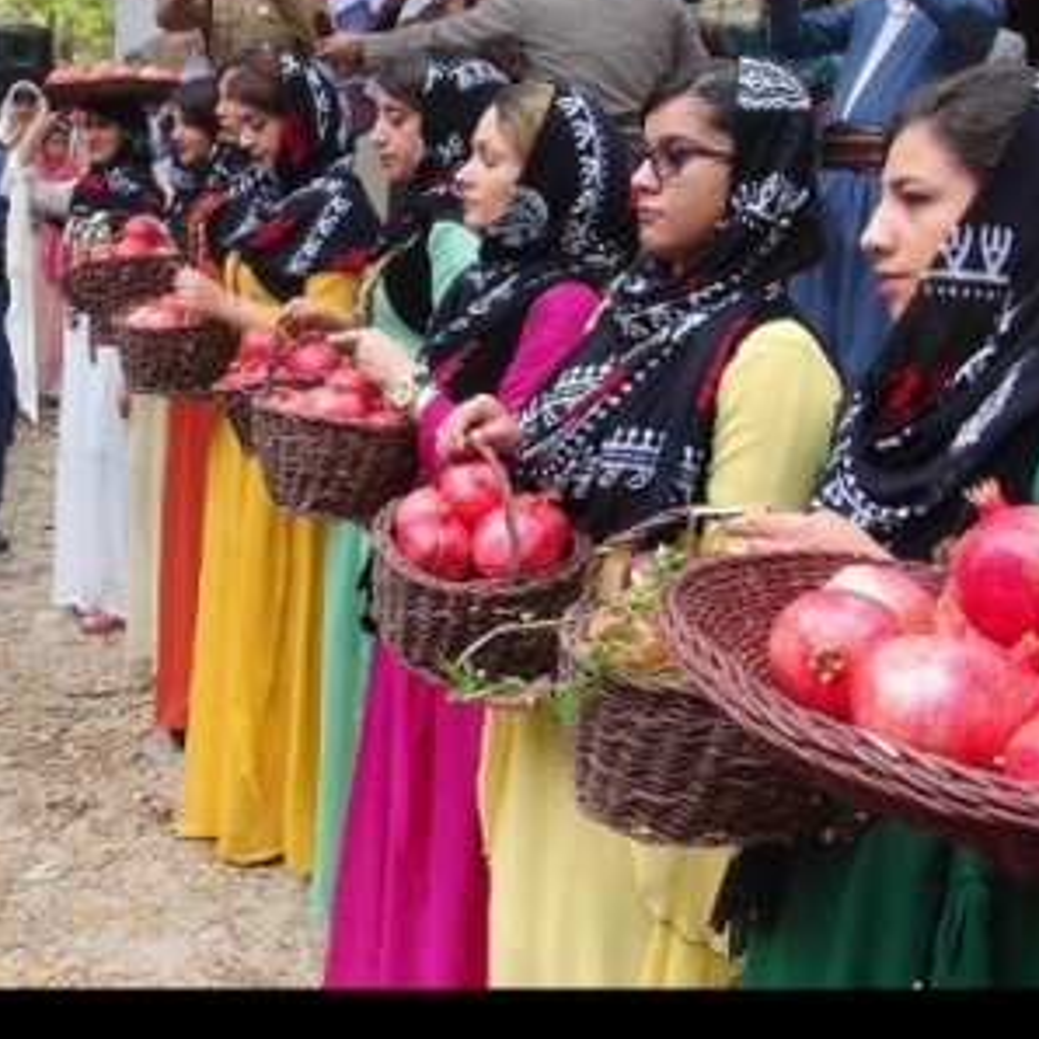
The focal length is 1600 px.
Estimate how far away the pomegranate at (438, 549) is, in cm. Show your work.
Opposite edges: (395, 545), (472, 545)
Real size ≈ 12.2 cm
Size in pixels = 472 − 395 = 77 px
Depth = focal length × real size / size in pixels = 1600 × 12.2 / 77 = 253.5 cm
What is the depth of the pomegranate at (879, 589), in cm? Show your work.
Opposite edges: (834, 573), (933, 630)
Real size ≈ 12.1 cm
Size in pixels = √((933 − 834)² + (630 − 573)²) = 114 px
Depth = focal length × real size / size in pixels = 1600 × 12.1 / 114 = 169.8 cm
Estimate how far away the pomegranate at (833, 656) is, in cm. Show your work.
Opposite edges: (859, 592), (793, 702)
Real size ≈ 12.5 cm
Size in pixels = √((859 − 793)² + (702 − 592)²) = 128 px
Depth = focal length × real size / size in pixels = 1600 × 12.5 / 128 = 156.2 cm
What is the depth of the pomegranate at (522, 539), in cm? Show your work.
Opposite edges: (472, 537), (569, 537)
Real size ≈ 15.1 cm
Size in pixels = 569 − 472 = 97 px
Depth = focal length × real size / size in pixels = 1600 × 15.1 / 97 = 249.1 cm
